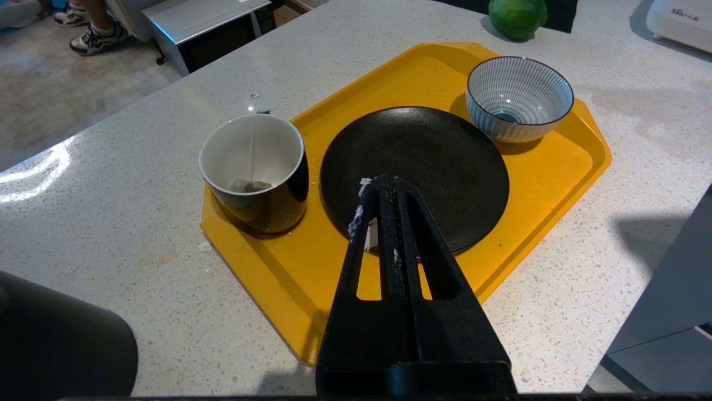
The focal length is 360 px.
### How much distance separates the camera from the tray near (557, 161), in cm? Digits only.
43.3

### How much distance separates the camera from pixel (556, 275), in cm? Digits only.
35.7

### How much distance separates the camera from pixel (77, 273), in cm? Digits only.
36.5

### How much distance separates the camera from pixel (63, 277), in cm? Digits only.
36.3

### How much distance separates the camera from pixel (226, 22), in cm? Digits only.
159.3

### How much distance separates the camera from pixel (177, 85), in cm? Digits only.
51.2

